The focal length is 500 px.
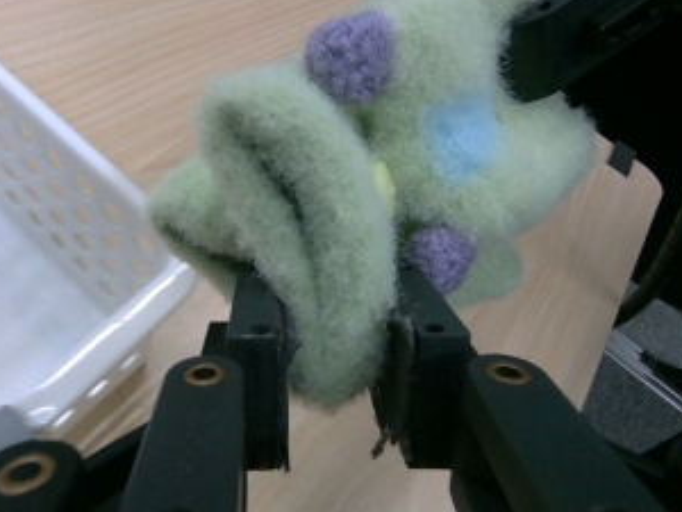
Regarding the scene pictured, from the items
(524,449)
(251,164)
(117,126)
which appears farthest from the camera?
(117,126)

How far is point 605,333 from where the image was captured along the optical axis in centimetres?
32.3

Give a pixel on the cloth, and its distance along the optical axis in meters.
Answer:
(317,226), 0.083 meters

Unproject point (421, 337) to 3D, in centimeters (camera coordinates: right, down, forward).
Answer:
(1.2, 1.2, 7.4)

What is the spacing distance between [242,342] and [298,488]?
15.1 cm

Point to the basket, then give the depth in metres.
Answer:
(32, 201), 0.187 metres

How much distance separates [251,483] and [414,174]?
0.15 meters

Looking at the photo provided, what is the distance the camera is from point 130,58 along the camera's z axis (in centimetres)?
30.7

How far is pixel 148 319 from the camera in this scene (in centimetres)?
12.9

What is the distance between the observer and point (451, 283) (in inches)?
3.90

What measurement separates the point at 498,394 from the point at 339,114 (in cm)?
5.1

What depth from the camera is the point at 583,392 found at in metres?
0.29

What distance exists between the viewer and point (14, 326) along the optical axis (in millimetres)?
189

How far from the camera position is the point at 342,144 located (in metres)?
0.08

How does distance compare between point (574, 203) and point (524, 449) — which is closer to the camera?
point (524, 449)

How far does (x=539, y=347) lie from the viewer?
296mm

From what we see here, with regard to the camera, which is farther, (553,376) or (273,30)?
(273,30)

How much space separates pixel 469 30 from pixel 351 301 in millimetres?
54

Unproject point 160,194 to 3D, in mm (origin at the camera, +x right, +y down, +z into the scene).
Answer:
(-37, -12, 96)
